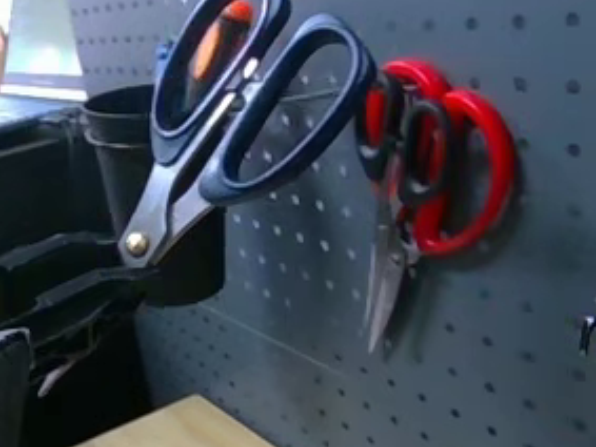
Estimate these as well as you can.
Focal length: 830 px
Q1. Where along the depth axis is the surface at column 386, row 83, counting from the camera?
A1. Roughly 14.1 in.

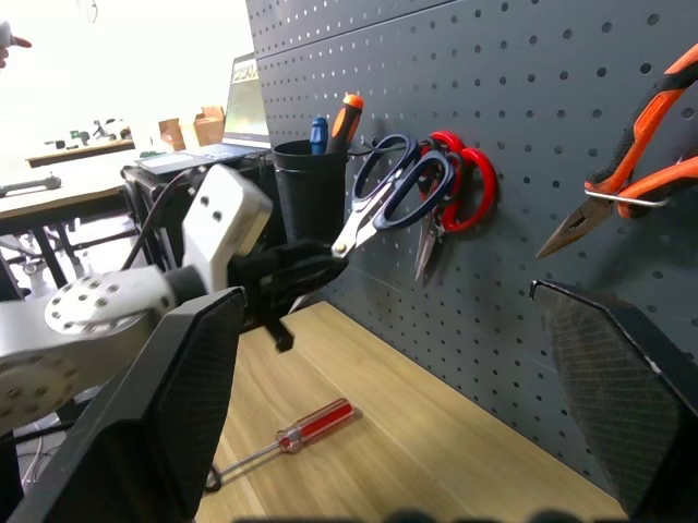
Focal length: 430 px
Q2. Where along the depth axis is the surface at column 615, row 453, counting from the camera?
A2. Roughly 2.9 in.

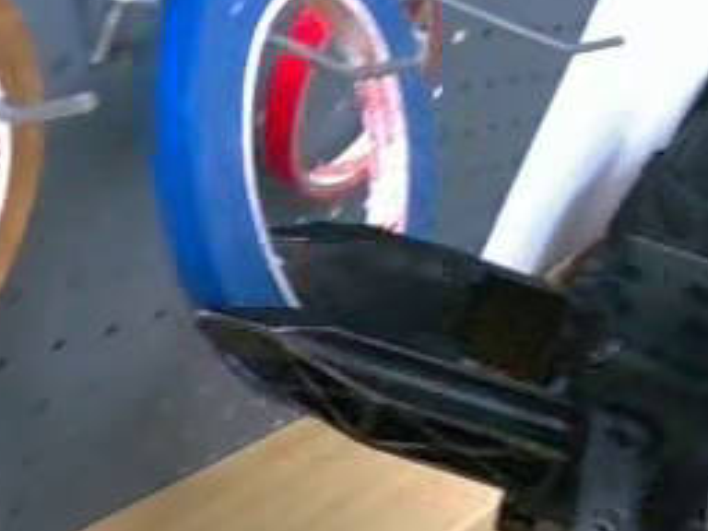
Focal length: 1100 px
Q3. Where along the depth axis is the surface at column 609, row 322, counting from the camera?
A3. Roughly 8.4 in.

